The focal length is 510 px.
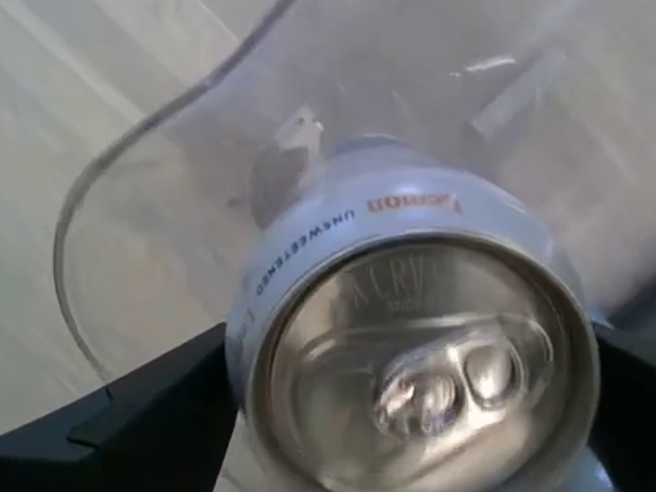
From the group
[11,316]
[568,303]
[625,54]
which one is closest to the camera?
[568,303]

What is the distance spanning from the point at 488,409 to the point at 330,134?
0.136 m

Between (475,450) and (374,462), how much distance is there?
18mm

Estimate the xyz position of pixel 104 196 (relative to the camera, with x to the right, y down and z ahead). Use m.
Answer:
(-0.087, -0.019, 0.206)

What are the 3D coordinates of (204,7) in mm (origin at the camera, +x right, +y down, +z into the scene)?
(-44, -86, 187)

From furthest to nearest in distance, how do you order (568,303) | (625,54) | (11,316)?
1. (11,316)
2. (625,54)
3. (568,303)

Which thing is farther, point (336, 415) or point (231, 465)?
point (231, 465)

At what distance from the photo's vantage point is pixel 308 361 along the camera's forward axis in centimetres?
8.2

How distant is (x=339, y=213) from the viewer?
0.082m

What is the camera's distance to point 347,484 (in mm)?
86

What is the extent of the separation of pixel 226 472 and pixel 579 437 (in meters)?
0.191

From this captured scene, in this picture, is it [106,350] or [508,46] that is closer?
[508,46]

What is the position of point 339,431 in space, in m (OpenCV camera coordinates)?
(0.002, 0.031, 0.084)

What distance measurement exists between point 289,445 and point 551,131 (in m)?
0.163

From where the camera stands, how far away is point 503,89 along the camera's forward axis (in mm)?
191

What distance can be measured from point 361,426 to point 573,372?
3.7cm

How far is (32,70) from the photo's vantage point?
195mm

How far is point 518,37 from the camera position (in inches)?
7.32

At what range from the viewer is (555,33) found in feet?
0.607

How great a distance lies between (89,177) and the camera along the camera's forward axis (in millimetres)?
204

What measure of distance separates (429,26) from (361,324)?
0.144m

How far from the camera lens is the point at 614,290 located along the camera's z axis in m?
0.210

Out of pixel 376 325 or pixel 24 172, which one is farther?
pixel 24 172
